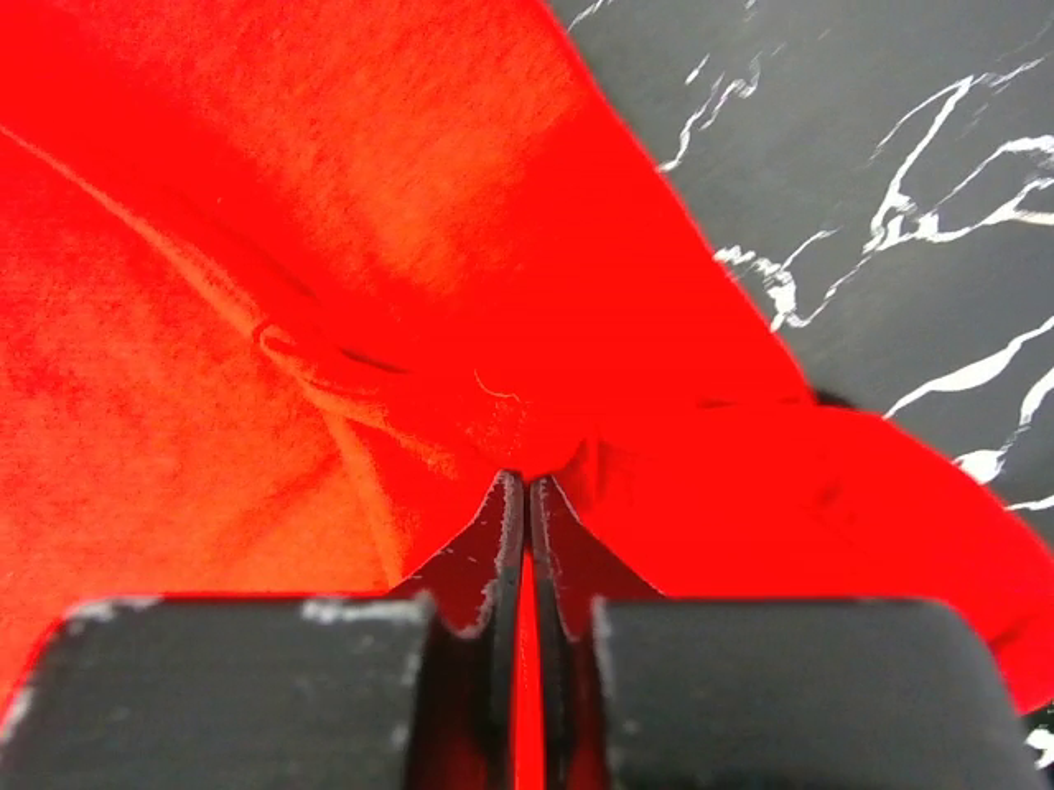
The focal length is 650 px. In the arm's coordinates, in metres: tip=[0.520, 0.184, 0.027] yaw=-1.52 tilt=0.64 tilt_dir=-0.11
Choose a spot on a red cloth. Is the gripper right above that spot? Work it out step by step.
Red cloth: pixel (346, 259)
Going straight down, the gripper lands at: (522, 473)
Error right in the image ~ -0.038 m
Error up in the image ~ 0.052 m
Image right, in the arm's axes = (cos(yaw), sin(yaw)) = (cos(-1.52), sin(-1.52)) = (0.051, -0.999)
Image up, in the arm's axes = (-sin(yaw), cos(yaw)) = (0.999, 0.051)
Move = error right * image right + error up * image up = -0.038 * (0.051, -0.999) + 0.052 * (0.999, 0.051) = (0.050, 0.041) m
Target = tip + move = (0.520, 0.184) + (0.050, 0.041) = (0.570, 0.225) m
Length of the move = sqrt(0.050**2 + 0.041**2) = 0.065 m
Lined up (within 0.02 m)? 0.065 >= 0.02, so no
